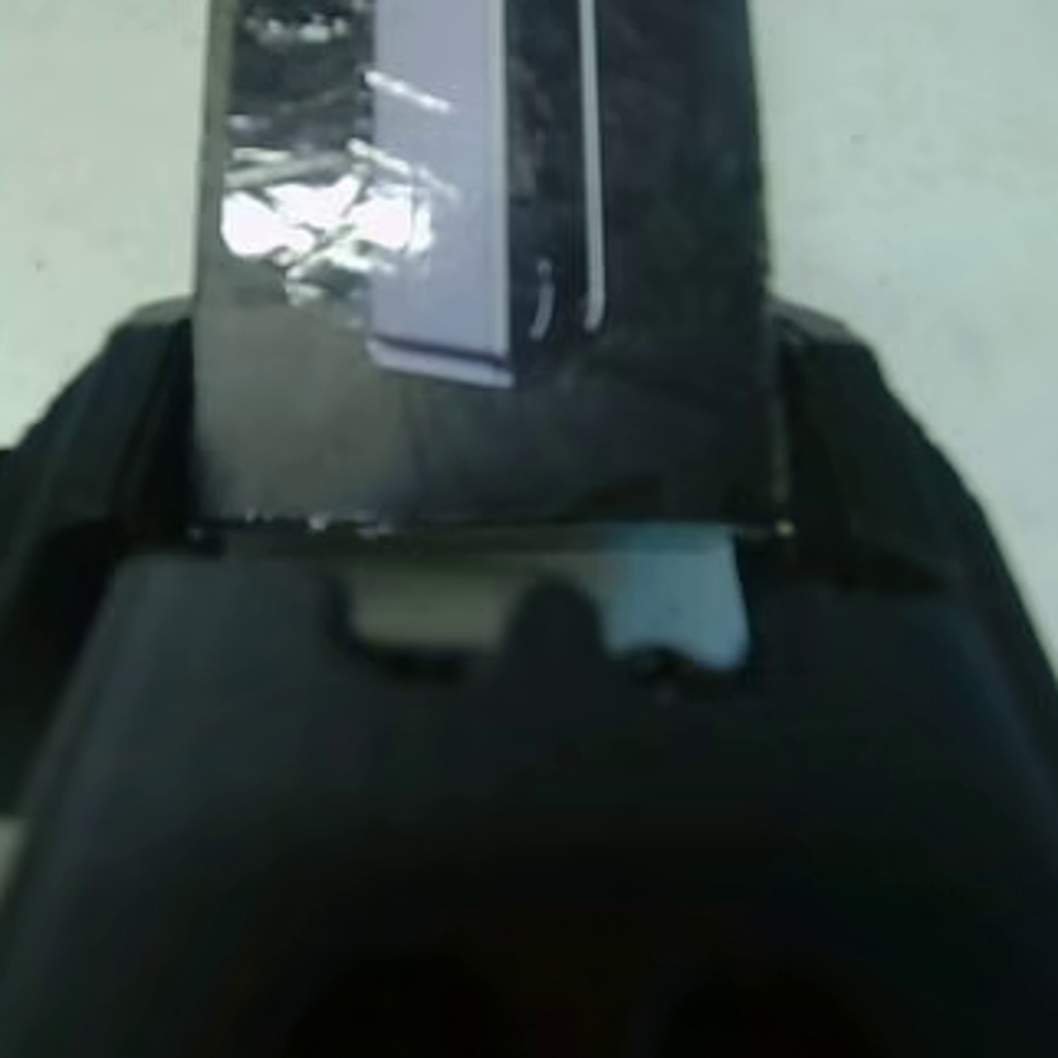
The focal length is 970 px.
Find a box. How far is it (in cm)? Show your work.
Location: (487, 300)
Opposite edges: (211, 69), (750, 69)
Apparent span = 750 − 211 = 539 px
Physical span ≈ 5.4 cm
Depth = focal length × physical span / apparent span = 970 × 5.4 / 539 = 9.7 cm
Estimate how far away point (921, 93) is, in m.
0.17
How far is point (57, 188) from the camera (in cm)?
12.5
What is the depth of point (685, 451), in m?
0.09
